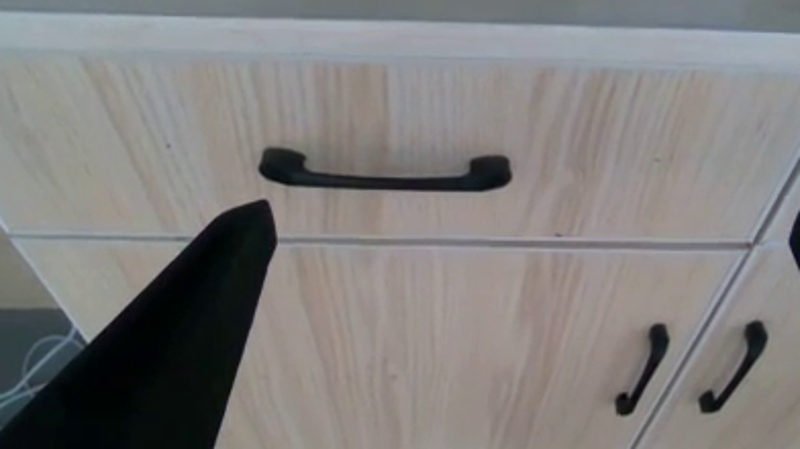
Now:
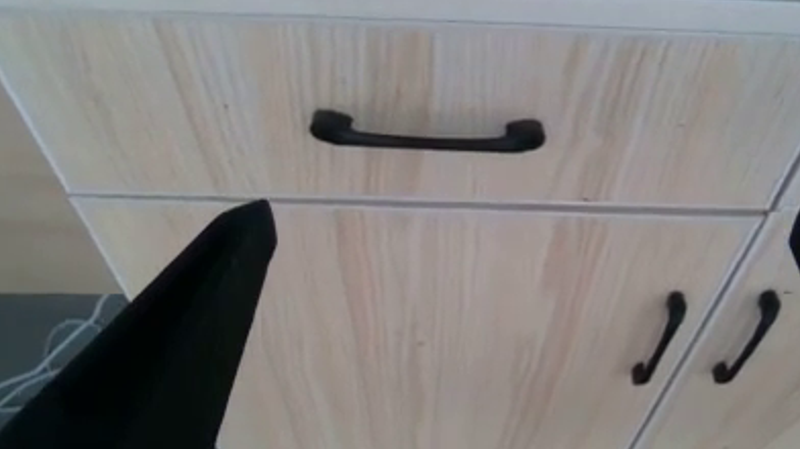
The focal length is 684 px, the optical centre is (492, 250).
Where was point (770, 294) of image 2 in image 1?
[756, 325]
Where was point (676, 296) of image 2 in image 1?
[658, 329]
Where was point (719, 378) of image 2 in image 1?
[706, 407]
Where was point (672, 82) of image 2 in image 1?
[646, 116]
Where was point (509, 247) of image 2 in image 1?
[480, 283]
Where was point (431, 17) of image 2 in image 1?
[383, 52]
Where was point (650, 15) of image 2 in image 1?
[619, 47]
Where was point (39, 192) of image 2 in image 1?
hidden
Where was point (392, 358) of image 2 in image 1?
[365, 391]
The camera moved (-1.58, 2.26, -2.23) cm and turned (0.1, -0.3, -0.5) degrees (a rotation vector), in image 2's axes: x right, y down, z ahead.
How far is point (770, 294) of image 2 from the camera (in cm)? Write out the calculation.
Match in image 1: (756, 325)
Lens distortion: small
With the camera's turn undone = (756, 325) rotated by (-0.1, 0.3, 0.5) degrees = (760, 329)
Shift in y = 329 - 294 = 35 px
Pixels from centre = 329 - 250 = 79 px
Depth = (focal length * move down - pixels from centre * move ahead) / shift = (684 * 2.26 - 79 * (-2.23)) / 35 = (1545.84 - (-176.17)) / 35 = 1722.01 / 35 = 49.2 cm
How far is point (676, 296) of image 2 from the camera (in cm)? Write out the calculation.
Match in image 1: (658, 329)
Lens distortion: small
With the camera's turn undone = (658, 329) rotated by (-0.1, 0.3, 0.5) degrees = (661, 332)
Shift in y = 332 - 296 = 36 px
Pixels from centre = 332 - 250 = 82 px
Depth = (focal length * move down - pixels from centre * move ahead) / shift = (684 * 2.26 - 82 * (-2.23)) / 36 = (1545.84 - (-182.86)) / 36 = 1728.7 / 36 = 48.0 cm
